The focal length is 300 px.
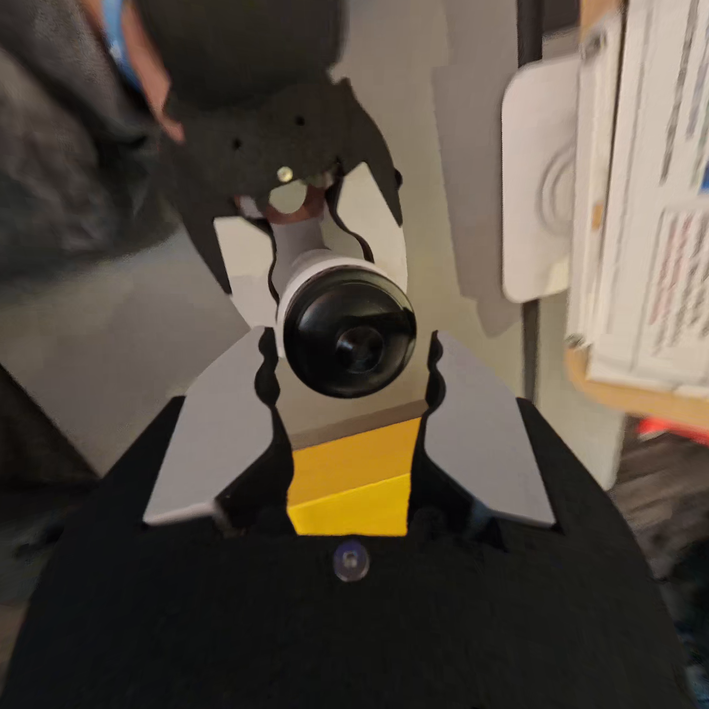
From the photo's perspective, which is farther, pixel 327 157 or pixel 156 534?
pixel 327 157

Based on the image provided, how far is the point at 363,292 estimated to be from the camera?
0.131m

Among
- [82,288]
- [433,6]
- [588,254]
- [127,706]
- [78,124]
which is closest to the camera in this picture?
[127,706]

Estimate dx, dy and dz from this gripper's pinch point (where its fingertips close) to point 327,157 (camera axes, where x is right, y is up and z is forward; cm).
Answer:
(-1.3, 8.5, 0.1)

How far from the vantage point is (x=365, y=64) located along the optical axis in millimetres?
260

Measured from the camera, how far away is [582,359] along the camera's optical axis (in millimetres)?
275

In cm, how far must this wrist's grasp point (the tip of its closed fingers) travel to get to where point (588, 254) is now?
20.3

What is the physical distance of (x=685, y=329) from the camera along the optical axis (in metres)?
0.213

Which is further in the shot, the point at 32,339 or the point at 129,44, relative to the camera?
the point at 32,339

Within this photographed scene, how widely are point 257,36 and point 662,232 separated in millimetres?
262

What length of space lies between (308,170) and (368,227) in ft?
0.142

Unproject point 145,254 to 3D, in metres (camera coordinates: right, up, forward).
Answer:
(-0.203, 0.097, 0.289)

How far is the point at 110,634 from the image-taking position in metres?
0.041

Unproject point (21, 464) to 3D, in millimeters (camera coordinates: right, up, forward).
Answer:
(-365, -120, 326)

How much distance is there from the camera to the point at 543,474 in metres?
0.067

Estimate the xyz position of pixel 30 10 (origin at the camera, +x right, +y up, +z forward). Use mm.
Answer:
(-147, 157, 135)

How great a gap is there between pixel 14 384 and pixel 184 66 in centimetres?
43.0

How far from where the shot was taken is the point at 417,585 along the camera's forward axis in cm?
4.6

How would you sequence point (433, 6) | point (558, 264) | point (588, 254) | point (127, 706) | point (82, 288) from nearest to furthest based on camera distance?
point (127, 706), point (588, 254), point (433, 6), point (82, 288), point (558, 264)

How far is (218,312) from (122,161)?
5.71 inches

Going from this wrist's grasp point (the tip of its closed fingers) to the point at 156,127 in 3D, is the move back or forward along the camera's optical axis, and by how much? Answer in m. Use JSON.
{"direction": "forward", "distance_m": 0.049}

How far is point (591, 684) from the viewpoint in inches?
1.50

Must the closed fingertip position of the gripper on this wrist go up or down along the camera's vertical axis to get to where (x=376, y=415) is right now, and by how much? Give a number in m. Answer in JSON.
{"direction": "down", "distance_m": 0.096}

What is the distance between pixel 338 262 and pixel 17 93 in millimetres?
183

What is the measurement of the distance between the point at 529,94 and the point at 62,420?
1.970 feet

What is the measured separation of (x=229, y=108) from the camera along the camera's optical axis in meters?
0.126
